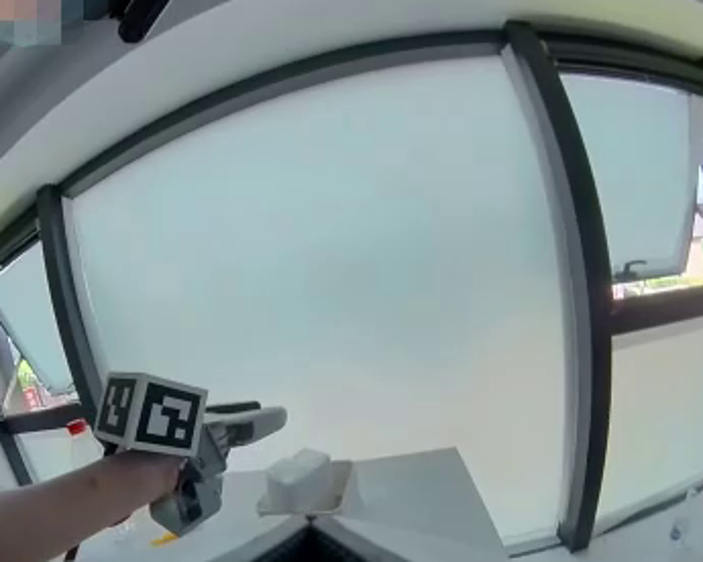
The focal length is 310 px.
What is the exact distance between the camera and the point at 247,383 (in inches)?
34.87

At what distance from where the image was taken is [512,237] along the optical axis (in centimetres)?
86.6

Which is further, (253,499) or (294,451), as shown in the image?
(294,451)

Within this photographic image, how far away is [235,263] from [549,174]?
3.102 ft

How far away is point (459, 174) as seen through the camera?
2.887 ft

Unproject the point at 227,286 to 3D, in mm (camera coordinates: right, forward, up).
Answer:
(-375, 900, -5)

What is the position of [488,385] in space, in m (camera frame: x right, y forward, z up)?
(0.412, 0.851, -0.293)

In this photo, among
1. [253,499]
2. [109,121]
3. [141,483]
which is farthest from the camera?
[109,121]

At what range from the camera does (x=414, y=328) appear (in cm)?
86.9

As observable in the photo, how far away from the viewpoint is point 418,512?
0.348 meters

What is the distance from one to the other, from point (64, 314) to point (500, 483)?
1.618 metres

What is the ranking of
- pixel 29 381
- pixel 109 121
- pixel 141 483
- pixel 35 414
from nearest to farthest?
pixel 141 483
pixel 109 121
pixel 35 414
pixel 29 381

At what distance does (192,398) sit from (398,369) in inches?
27.40

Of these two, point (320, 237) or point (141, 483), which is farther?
point (320, 237)

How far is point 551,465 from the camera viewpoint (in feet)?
2.709

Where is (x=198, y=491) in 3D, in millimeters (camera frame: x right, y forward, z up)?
(-154, 239, -208)

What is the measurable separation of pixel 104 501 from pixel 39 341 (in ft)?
4.403

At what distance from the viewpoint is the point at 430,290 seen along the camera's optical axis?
870 mm

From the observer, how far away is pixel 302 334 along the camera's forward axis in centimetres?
88.3

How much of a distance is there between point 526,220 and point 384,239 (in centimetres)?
41.6

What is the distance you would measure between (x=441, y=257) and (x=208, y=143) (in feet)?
2.571

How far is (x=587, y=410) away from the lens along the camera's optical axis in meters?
0.741

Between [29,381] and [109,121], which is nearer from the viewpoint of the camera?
[109,121]
